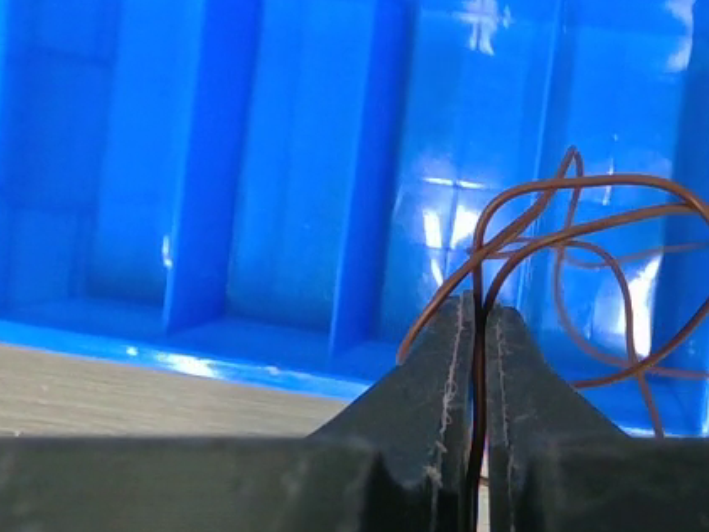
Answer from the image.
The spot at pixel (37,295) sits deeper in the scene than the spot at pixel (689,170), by 0.068m.
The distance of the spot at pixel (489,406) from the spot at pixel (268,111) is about 0.341m.
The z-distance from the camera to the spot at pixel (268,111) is 0.410m.
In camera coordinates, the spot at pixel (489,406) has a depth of 0.090m.
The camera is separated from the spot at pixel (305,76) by 0.402m.
